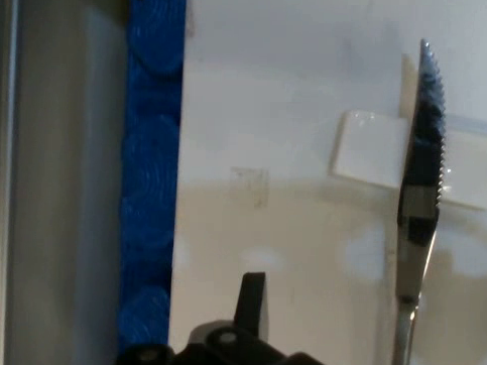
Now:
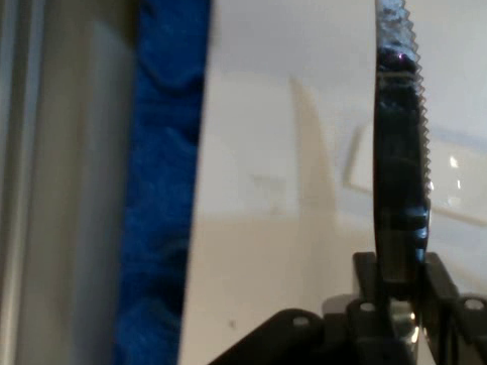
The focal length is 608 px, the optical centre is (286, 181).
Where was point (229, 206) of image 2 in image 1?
[212, 199]
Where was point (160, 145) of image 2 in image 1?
[154, 133]
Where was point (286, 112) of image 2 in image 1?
[267, 99]
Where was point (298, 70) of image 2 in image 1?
[278, 53]
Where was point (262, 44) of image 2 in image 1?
[239, 28]
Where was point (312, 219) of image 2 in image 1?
[298, 210]
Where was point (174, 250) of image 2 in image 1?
hidden
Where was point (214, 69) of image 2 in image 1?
[190, 56]
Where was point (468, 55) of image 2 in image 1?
[458, 31]
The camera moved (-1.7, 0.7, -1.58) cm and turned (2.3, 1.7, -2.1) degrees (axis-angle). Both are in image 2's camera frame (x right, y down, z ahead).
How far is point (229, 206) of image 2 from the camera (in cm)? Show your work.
Match in image 1: (212, 199)
Lens distortion: small
Without the rotation = (212, 199) rotated by (-2.3, -1.7, 2.1) degrees = (192, 221)
Shift in x = 192 - 229 = -37 px
Pixels from centre = 192 - 286 = -94 px
Depth = (focal length * move right - pixels from centre * move ahead) / shift = (608 * (-1.7) - (-94) * (-1.58)) / (-37) = (-1033.6 - 148.52) / (-37) = -1182.12 / (-37) = 31.9 cm
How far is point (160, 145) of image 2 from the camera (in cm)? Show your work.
Match in image 1: (154, 133)
Lens distortion: small
Without the rotation = (154, 133) rotated by (-2.3, -1.7, 2.1) degrees = (137, 152)
Shift in x = 137 - 160 = -23 px
Pixels from centre = 137 - 286 = -149 px
Depth = (focal length * move right - pixels from centre * move ahead) / shift = (608 * (-1.7) - (-149) * (-1.58)) / (-23) = (-1033.6 - 235.42) / (-23) = -1269.02 / (-23) = 55.2 cm
